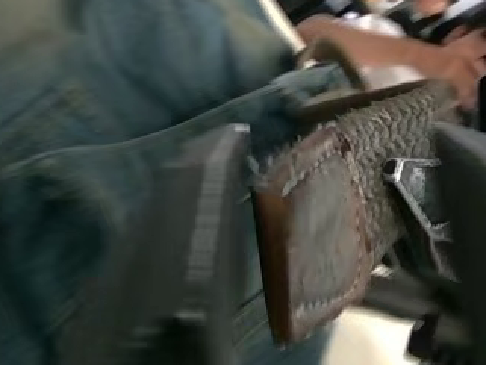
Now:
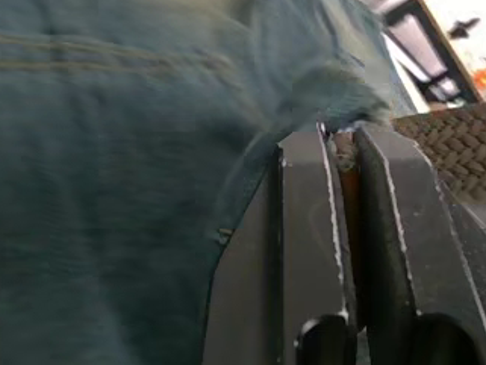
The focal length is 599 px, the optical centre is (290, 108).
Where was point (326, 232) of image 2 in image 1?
on the gripper
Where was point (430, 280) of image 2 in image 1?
on the gripper
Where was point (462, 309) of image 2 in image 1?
on the gripper
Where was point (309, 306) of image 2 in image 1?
on the gripper
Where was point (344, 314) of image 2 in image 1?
on the gripper
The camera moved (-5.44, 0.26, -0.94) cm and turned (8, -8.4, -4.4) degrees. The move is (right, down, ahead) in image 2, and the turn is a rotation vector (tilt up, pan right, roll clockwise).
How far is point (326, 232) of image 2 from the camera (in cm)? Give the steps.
Match in image 1: it moves with the camera, so can't triangulate
Estimated depth: about 6.8 cm
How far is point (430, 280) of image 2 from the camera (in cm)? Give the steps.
Match in image 1: it moves with the camera, so can't triangulate
Estimated depth: about 6.3 cm
